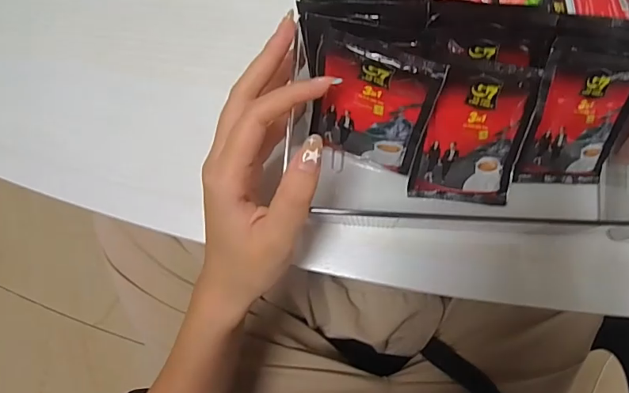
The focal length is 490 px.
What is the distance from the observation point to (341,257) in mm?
307

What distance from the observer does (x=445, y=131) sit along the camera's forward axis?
0.269m

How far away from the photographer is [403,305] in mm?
515

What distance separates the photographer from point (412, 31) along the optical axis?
0.761 ft

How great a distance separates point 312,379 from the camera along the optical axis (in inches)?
18.18

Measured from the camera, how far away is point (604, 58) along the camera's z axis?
223 millimetres

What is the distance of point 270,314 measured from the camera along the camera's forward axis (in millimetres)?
471

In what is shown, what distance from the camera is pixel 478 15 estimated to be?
0.223 m

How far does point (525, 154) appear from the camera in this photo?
27.9 cm
